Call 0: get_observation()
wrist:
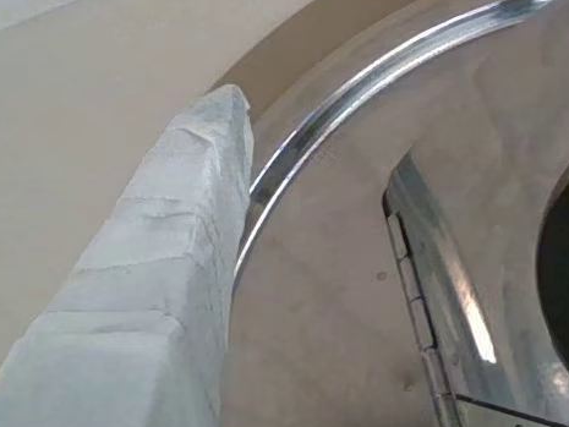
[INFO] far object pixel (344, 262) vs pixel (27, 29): pixel (27, 29)
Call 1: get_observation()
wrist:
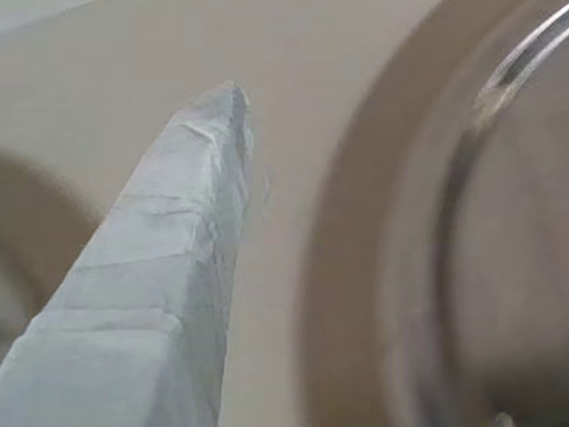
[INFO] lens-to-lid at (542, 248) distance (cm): 20.9
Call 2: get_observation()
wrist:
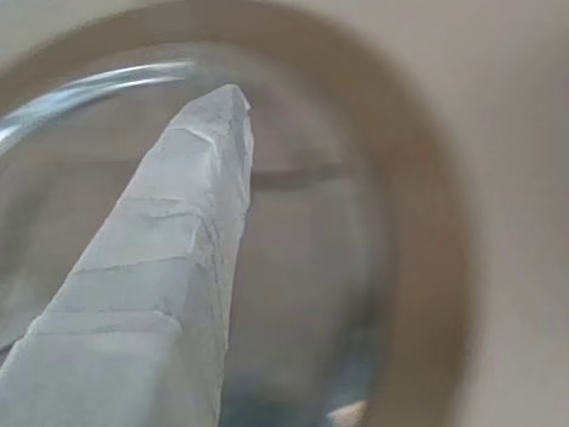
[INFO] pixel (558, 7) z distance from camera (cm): 28.5
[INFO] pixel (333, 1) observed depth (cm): 33.7
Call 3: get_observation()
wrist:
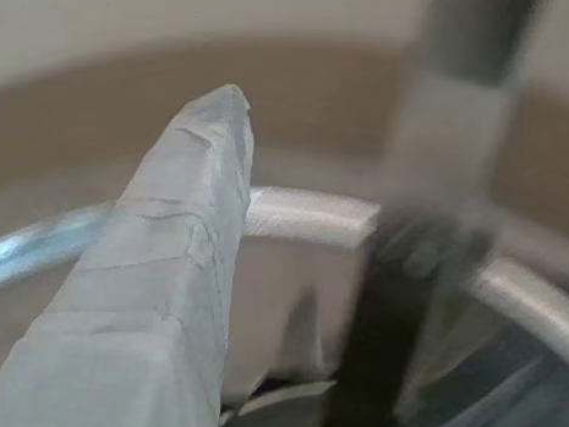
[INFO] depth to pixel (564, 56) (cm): 18.2
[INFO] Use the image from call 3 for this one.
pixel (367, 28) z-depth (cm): 18.5
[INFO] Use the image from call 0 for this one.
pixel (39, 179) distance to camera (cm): 25.8
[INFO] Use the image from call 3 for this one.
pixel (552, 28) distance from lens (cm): 18.5
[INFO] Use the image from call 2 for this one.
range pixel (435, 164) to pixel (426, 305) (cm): 5.2
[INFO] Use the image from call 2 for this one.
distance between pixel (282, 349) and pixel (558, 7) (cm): 16.3
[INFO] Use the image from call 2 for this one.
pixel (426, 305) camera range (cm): 26.5
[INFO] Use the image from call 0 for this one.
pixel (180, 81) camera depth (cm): 25.6
